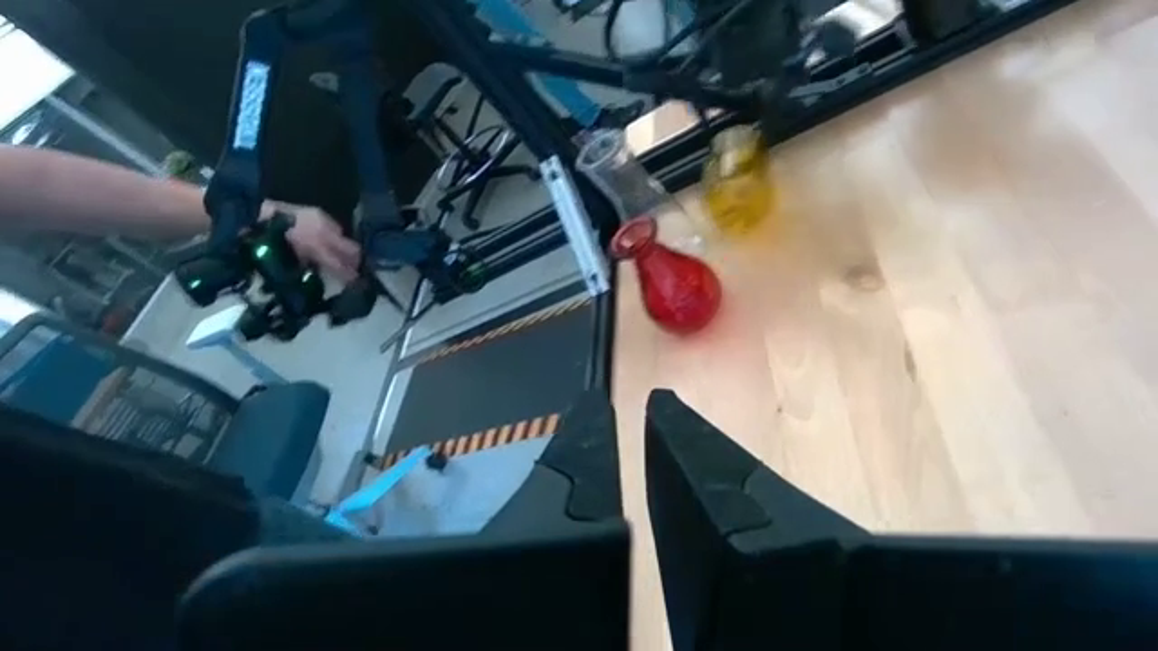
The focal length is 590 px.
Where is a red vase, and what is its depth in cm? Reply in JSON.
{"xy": [677, 279], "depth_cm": 47.9}
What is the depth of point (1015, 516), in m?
0.299
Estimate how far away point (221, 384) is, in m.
1.961
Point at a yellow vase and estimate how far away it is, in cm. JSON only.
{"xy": [737, 170], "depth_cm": 50.1}
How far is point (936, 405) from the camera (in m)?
0.354
